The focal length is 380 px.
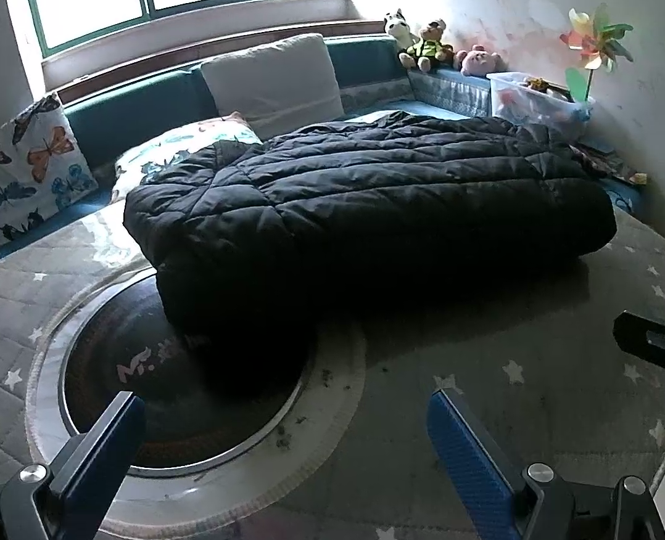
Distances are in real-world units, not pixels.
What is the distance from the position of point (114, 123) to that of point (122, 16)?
1051 millimetres

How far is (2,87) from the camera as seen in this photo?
1.00m

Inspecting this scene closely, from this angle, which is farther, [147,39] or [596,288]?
[147,39]

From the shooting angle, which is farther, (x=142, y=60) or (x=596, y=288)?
(x=142, y=60)

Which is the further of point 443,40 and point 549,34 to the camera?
point 443,40

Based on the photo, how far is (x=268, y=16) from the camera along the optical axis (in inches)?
76.22

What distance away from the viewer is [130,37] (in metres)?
1.62

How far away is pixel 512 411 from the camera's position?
0.795 ft

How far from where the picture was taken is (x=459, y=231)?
0.28m

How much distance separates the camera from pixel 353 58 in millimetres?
1627

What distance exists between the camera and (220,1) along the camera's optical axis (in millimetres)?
1856

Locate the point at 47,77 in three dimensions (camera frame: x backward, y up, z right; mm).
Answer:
(-1469, 1119, -1541)

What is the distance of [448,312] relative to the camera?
31.7cm

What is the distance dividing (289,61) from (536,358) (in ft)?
5.04

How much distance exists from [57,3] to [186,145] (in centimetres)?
157.5

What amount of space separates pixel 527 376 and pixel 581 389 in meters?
0.05

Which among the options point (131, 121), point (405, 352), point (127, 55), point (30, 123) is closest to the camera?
point (405, 352)

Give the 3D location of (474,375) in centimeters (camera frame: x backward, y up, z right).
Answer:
(-26.9, -7.9, 11.0)

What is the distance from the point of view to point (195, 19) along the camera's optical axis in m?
1.75

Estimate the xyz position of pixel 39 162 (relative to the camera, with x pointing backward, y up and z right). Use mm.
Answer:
(-1086, 434, -1099)

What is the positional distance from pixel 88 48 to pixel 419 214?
223.0 centimetres

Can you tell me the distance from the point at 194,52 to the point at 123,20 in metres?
0.69

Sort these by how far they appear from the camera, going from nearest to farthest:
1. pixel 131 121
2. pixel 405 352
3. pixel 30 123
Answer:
pixel 405 352 → pixel 30 123 → pixel 131 121
